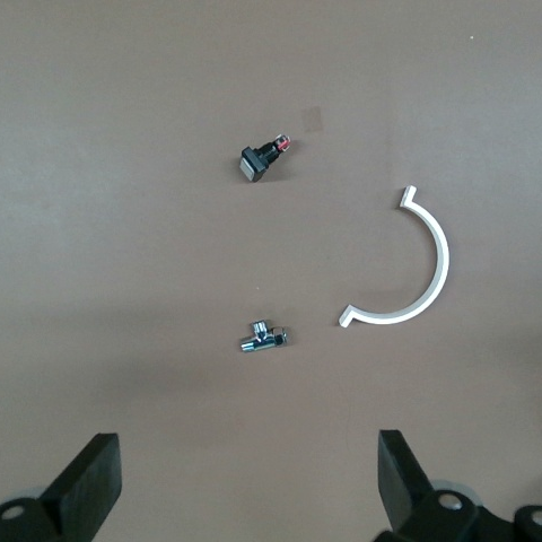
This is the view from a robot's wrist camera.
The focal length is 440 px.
* **end effector lateral offset to the white plastic curved strip at pixel (351, 313) (centimetres; count right as positive):** 10.2
* **Euclidean distance to the small metal fitting at pixel (264, 338) from fingertips (centimetres):** 40.1
* **the white plastic curved strip at pixel (351, 313) forward offset from the fingertips along the approach axis (centimetres):** 39.2
